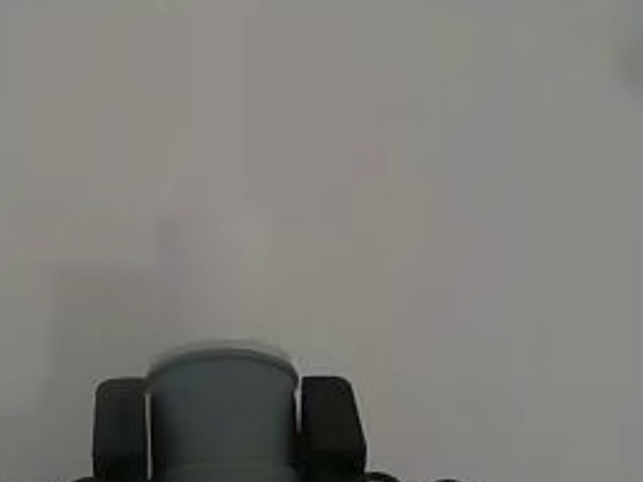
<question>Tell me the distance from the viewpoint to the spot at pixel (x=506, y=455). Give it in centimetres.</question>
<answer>18.6 cm</answer>
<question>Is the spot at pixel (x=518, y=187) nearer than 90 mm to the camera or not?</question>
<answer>No</answer>
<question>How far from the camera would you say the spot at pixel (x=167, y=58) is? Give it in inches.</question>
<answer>8.9 in</answer>
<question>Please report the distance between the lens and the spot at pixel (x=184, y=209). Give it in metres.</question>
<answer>0.209 m</answer>
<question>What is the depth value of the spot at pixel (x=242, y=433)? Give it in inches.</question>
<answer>6.1 in</answer>
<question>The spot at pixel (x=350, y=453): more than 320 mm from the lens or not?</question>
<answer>No</answer>
